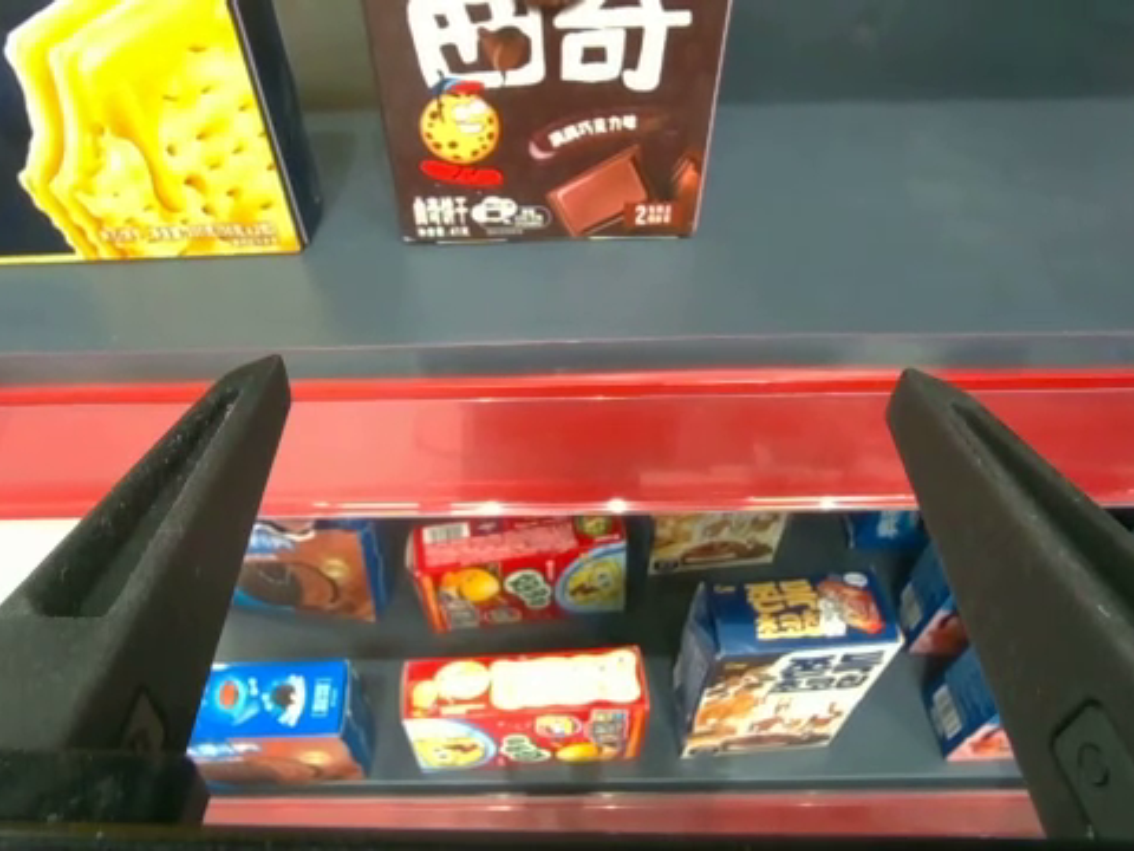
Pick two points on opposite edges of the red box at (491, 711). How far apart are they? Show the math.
True size ≈ 15.5 cm
Edge pixels: (402, 717), (648, 702)
Size in the image = √((648 - 402)² + (717 - 702)²) = 246 px
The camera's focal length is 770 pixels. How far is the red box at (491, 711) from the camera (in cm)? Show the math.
Distance = focal length × true size / size in the image = 770 × 15.5 / 246 = 48.5 cm
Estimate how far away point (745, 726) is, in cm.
52.8
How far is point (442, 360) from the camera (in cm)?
21.2
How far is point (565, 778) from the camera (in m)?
0.532
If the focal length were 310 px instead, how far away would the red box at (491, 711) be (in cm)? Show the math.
Distance = focal length × true size / size in the image = 310 × 15.5 / 246 = 19.5 cm
